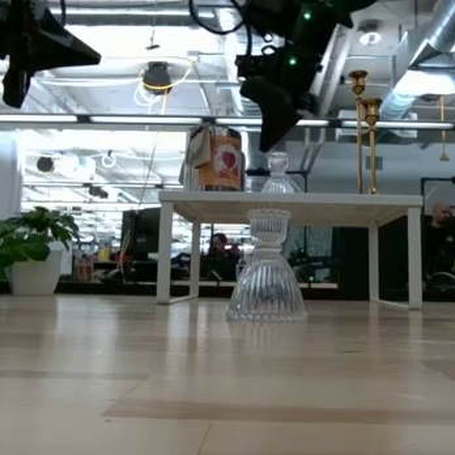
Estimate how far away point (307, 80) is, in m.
0.593
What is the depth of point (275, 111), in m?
0.538
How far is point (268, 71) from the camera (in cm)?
59.2
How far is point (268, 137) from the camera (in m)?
0.636
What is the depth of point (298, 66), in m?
0.578
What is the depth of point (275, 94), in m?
0.532
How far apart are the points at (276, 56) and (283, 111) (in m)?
0.095
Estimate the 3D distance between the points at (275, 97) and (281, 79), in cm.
7.2
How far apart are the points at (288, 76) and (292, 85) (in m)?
0.013
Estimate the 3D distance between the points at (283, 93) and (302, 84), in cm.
6.8
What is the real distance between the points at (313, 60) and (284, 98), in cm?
8.7
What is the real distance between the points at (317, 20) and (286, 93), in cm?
10.4
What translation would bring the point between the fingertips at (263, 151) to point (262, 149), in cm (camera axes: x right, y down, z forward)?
-0.2, -0.1, -0.5
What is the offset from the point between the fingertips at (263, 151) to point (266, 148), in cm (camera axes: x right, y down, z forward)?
0.4, -0.2, -1.0
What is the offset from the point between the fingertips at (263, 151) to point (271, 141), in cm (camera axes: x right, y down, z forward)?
1.2, -1.0, -2.0
